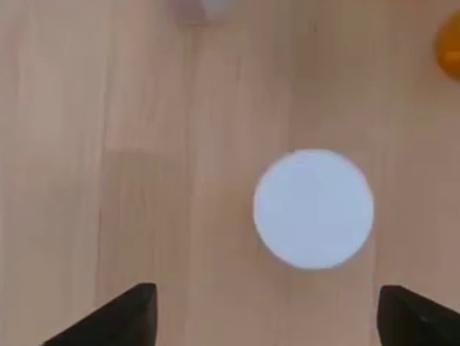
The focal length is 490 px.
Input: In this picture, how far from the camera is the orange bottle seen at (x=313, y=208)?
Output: The camera is 0.175 m from the orange bottle seen at (x=313, y=208).
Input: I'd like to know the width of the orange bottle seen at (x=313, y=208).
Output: Just about 0.043 m.
